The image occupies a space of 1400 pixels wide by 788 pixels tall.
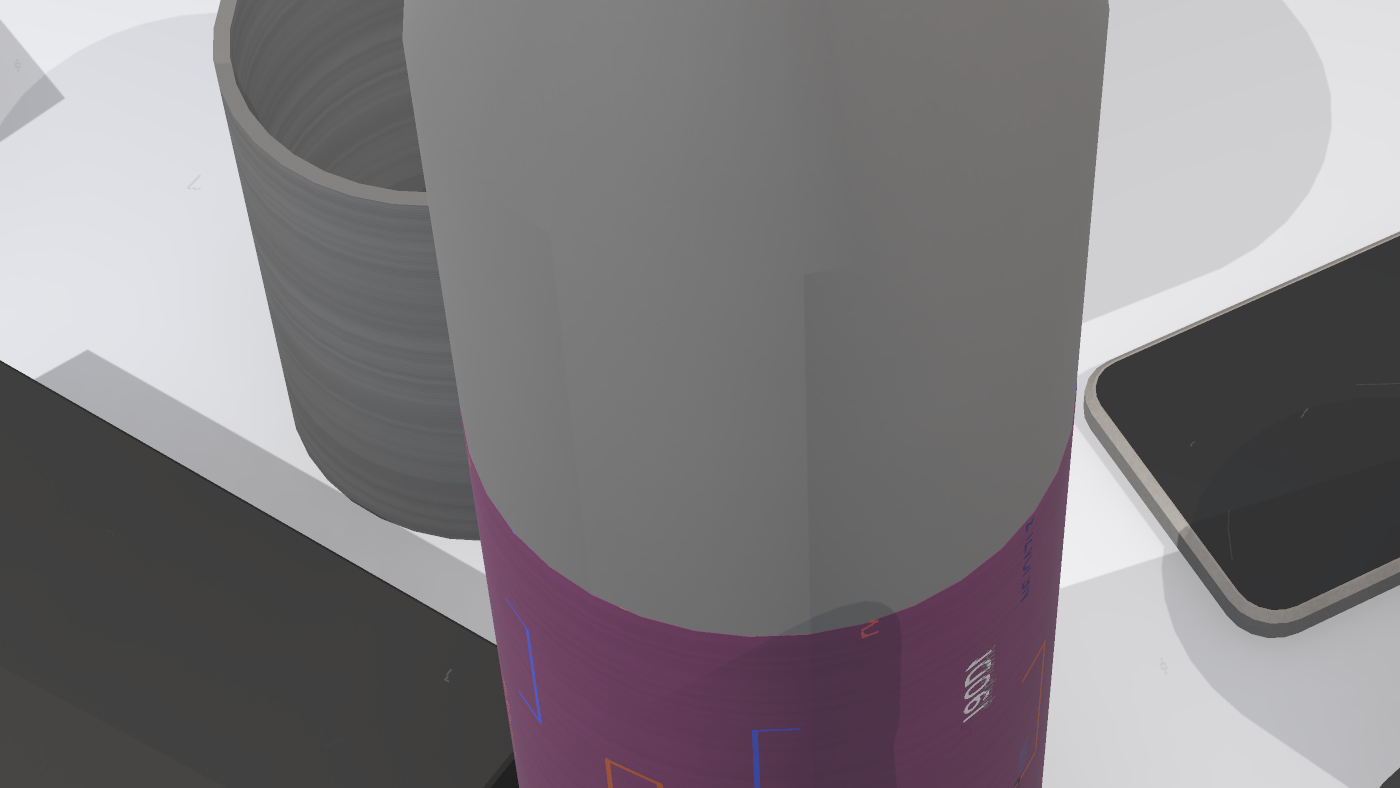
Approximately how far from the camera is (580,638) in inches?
18.62

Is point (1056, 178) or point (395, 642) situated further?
point (395, 642)

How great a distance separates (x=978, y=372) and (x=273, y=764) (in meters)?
0.21

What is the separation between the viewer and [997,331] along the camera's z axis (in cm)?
42.1

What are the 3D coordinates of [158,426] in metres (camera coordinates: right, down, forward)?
(-0.108, 0.007, 0.675)

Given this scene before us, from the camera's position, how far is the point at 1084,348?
0.68m

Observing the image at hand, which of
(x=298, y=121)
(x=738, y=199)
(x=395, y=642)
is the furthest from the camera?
(x=298, y=121)

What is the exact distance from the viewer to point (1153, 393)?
0.66m

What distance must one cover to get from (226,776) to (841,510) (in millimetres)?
194

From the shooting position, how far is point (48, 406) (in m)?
0.64

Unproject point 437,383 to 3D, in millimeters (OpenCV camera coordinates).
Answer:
(-48, -2, 615)

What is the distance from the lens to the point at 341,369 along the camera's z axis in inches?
24.53

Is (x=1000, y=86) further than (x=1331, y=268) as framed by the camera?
No

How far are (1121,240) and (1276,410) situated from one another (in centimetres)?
5.7

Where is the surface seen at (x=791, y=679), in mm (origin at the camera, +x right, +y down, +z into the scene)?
(13, 39, 464)

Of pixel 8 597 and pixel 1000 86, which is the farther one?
pixel 8 597

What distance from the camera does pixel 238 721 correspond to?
0.60 metres

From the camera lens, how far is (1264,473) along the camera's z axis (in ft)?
2.12

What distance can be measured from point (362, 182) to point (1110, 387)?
155 mm

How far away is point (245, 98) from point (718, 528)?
211 mm

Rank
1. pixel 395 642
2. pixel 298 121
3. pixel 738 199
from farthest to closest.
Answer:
1. pixel 298 121
2. pixel 395 642
3. pixel 738 199

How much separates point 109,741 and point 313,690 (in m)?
0.04

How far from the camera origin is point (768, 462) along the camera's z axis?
0.42 meters
